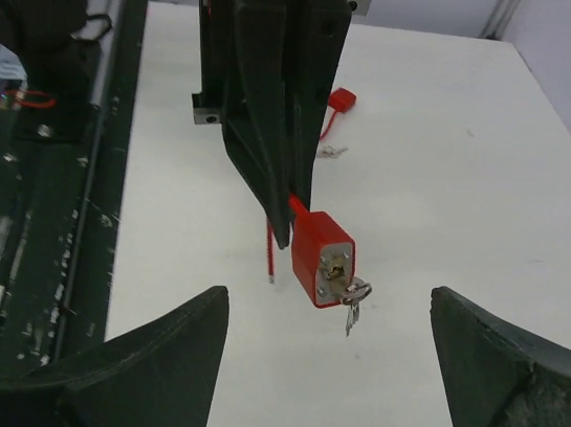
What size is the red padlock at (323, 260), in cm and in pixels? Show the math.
Physical size: about 4.4 cm
Edge pixels: (322, 212), (324, 307)
Apparent size = sqrt((324 - 322)^2 + (307 - 212)^2) = 95 px
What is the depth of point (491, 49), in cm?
80.8
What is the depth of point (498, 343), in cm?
9.2
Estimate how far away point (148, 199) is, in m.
0.466
